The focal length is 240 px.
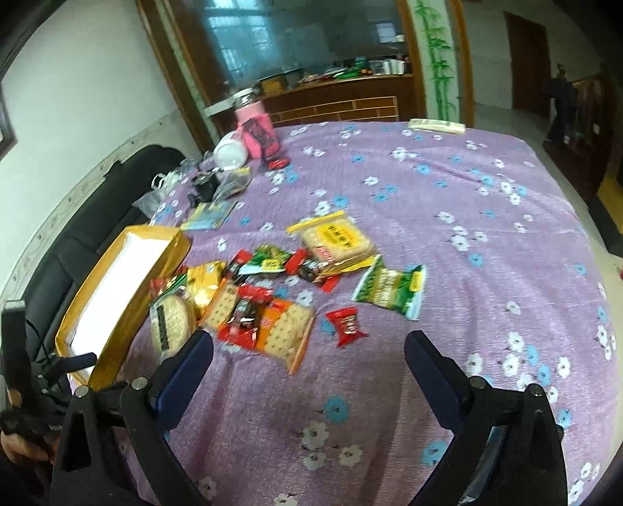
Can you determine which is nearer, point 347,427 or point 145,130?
point 347,427

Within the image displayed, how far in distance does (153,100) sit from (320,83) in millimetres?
1267

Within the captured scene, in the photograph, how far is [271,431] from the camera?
169 mm

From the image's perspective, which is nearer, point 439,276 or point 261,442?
point 261,442

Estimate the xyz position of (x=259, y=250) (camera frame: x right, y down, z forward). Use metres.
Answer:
(-0.056, -0.015, 0.273)

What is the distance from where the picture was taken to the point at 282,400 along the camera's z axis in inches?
7.36

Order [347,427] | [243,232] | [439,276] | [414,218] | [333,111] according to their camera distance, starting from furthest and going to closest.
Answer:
1. [333,111]
2. [243,232]
3. [414,218]
4. [439,276]
5. [347,427]

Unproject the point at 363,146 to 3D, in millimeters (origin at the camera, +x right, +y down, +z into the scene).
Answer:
(114, -246, 452)

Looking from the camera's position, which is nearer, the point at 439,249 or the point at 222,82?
the point at 439,249

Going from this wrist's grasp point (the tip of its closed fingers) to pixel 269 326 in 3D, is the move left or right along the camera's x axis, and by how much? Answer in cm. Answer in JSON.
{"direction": "left", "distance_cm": 3.8}

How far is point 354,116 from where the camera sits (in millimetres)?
990

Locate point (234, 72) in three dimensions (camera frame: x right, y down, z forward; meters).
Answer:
(-0.509, -1.307, 1.201)

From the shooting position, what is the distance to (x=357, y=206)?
0.329 meters

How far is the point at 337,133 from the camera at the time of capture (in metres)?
0.525

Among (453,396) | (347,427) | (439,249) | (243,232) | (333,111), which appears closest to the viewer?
(453,396)

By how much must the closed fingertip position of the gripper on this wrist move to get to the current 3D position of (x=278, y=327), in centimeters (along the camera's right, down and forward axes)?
(-2.9, 2.4, 8.9)

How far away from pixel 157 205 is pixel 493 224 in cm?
124.7

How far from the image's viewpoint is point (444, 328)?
0.624 ft

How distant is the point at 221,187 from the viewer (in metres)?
0.428

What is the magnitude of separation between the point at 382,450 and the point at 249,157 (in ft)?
2.049

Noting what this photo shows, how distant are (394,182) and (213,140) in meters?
1.654

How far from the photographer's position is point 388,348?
19.6 cm

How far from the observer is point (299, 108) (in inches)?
40.64

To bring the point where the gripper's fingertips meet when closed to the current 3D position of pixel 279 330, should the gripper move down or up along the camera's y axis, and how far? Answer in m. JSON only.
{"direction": "down", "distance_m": 0.025}

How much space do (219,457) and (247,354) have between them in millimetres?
113

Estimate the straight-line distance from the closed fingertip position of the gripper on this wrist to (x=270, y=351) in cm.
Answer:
9.2

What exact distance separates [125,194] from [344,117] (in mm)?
1238
